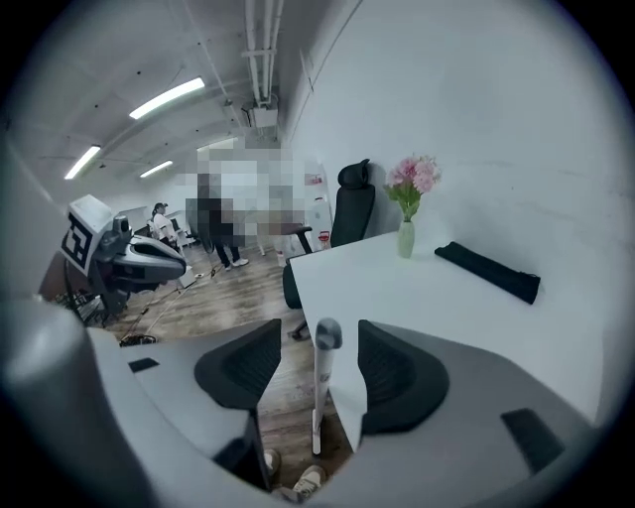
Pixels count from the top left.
[request] Which has more distance from the camera: the surface at 374,301 or the surface at 391,202?
[reply] I'd go with the surface at 391,202.
[request] Compare the depth of the surface at 428,281 and the surface at 248,268. Which is farther?
[reply] The surface at 248,268, I'd say.
[request] distance from camera to the surface at 254,122?
[reply] It's about 256.1 centimetres away.
[request] Is the surface at 338,176 or is the surface at 430,245 the farther one from the camera?
[reply] The surface at 338,176 sits farther back.
